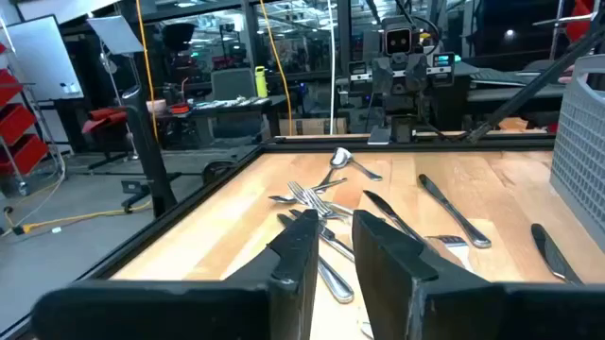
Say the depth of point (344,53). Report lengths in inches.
42.1 in
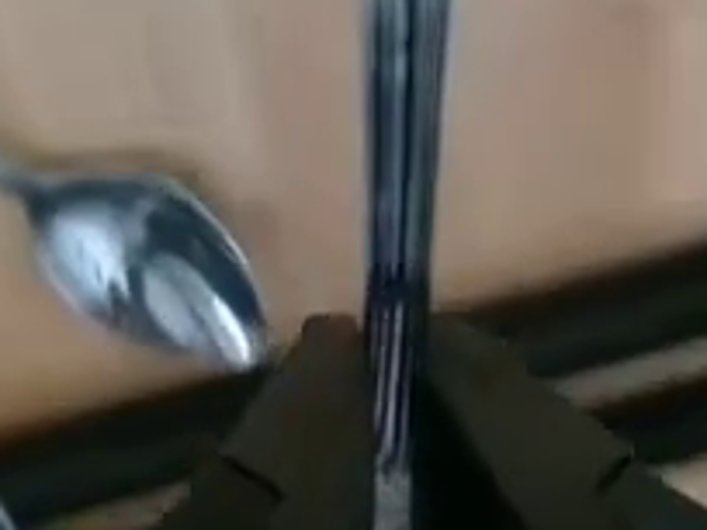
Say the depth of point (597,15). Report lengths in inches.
9.9 in
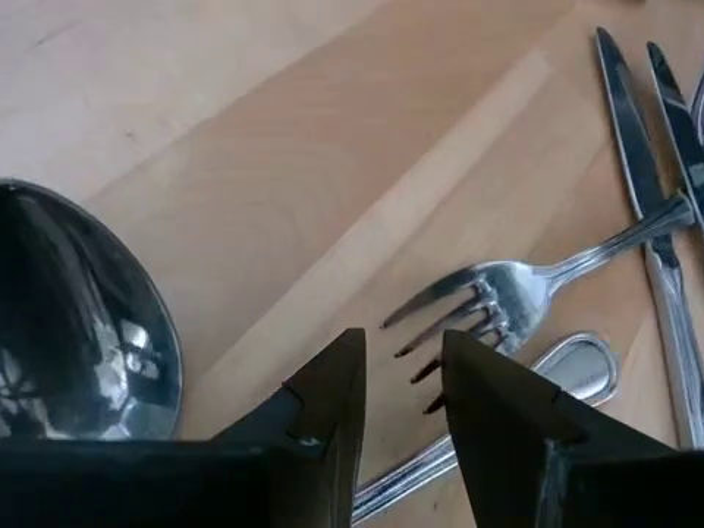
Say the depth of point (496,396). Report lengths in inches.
2.8 in
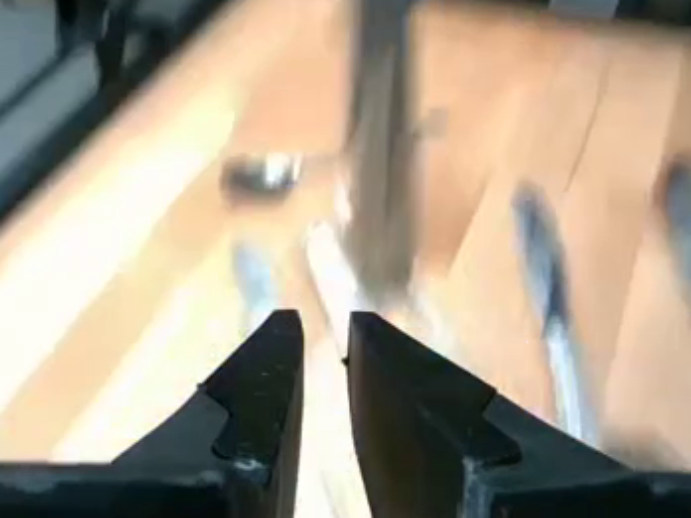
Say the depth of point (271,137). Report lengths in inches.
18.8 in
